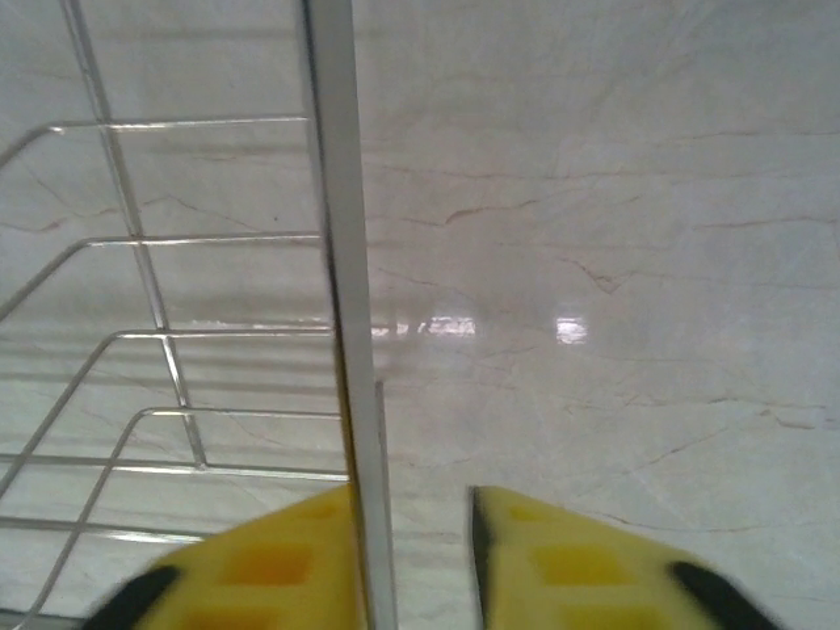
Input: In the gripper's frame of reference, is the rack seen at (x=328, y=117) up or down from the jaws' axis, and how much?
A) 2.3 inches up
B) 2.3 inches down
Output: A
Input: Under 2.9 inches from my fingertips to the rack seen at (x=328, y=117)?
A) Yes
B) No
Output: B
